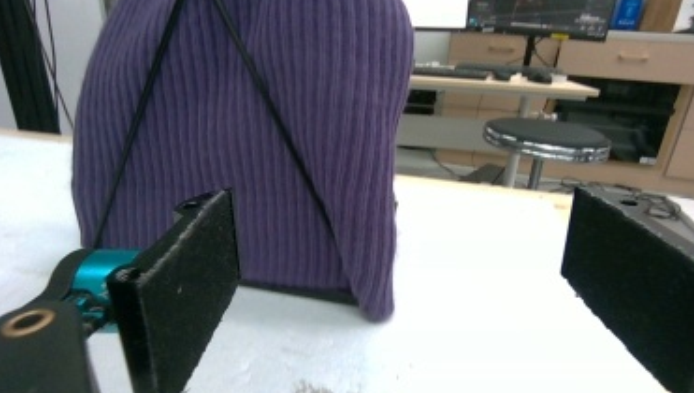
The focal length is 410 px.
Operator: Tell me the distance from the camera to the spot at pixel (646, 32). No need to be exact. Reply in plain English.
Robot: Close to 2.0 m.
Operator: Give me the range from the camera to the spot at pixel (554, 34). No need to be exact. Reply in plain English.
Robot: 1.6 m or so.
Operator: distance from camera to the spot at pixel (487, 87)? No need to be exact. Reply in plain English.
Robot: It's roughly 1.4 m from the lens.
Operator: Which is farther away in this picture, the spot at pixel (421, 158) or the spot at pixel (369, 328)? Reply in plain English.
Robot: The farther one is the spot at pixel (421, 158).
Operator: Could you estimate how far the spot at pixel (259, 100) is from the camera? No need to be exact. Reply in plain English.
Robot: It's 0.2 m away.
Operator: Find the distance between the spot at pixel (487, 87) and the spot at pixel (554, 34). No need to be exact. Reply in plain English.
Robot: Somewhere around 0.5 m.
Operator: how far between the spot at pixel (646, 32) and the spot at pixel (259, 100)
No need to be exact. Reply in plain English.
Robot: They're about 2.6 m apart.
